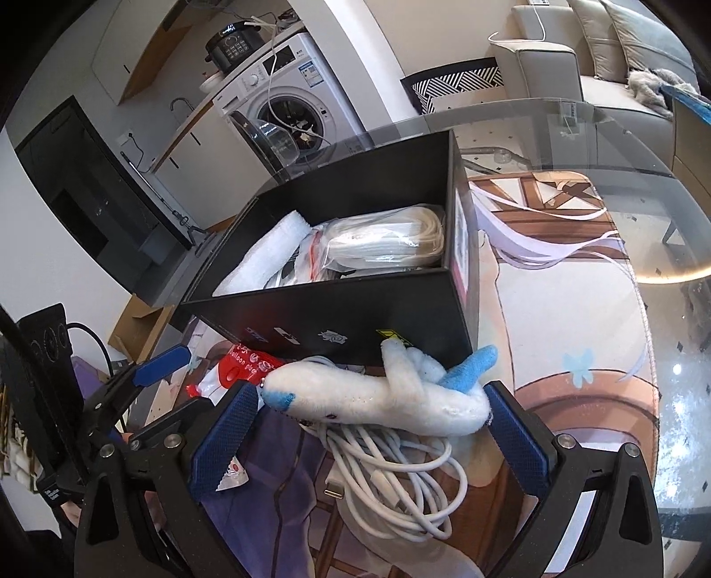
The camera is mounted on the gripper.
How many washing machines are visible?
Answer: One
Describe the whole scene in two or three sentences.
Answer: A gripper with blue pads is at a glass table covered with a printed mat, with a white and blue plush toy between its jaws. An open black box with packaged items stands behind the toy, and a coiled white cable lies in front of it. A front-loading washing machine and a light-coloured sofa are in the background.
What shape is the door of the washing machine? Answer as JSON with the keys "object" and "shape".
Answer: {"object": "washing machine door", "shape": "round"}
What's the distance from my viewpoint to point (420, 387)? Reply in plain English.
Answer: Roughly 0.093 meters.
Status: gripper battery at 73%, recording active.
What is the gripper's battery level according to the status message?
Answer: 73%
